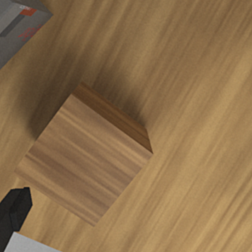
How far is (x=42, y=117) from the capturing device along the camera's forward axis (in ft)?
0.789

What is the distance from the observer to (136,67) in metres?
0.233

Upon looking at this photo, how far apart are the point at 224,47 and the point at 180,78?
0.036 meters

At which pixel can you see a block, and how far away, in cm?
(86, 155), 19.1 cm

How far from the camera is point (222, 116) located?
242 mm

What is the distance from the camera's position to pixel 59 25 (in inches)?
8.91

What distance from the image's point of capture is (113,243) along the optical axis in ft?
0.868

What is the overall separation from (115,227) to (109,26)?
0.467 ft

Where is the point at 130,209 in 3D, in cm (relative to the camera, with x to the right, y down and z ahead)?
(0.3, 6.0, 25.8)

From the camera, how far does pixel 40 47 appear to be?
229 millimetres

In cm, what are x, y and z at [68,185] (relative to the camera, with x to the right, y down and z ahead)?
(-3.1, 3.3, 19.5)

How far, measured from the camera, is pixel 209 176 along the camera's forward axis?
253mm

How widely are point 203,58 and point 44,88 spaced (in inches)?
4.20

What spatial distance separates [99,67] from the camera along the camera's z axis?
0.764 ft
